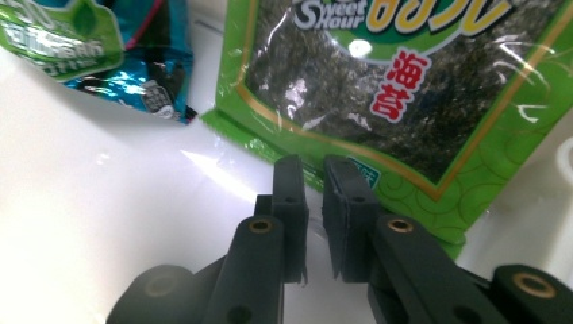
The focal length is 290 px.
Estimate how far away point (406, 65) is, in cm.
8.9
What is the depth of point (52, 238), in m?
0.129
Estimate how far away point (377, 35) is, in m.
0.089
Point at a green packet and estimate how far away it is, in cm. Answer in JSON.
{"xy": [418, 87], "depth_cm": 8.9}
